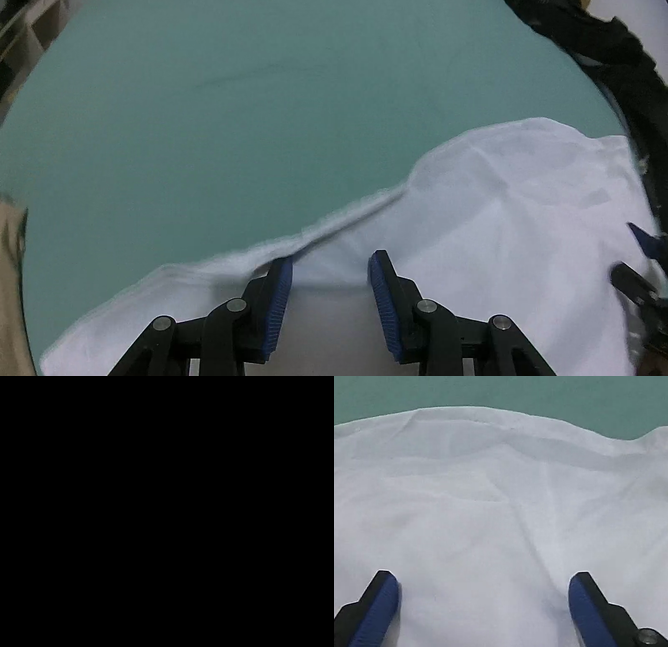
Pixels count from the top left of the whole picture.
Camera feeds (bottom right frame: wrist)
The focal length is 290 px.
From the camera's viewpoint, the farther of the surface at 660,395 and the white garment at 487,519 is the surface at 660,395.
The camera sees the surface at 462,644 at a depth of 11.1 centimetres.
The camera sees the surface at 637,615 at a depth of 11.0 centimetres.
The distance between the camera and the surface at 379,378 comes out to 27.2 centimetres.
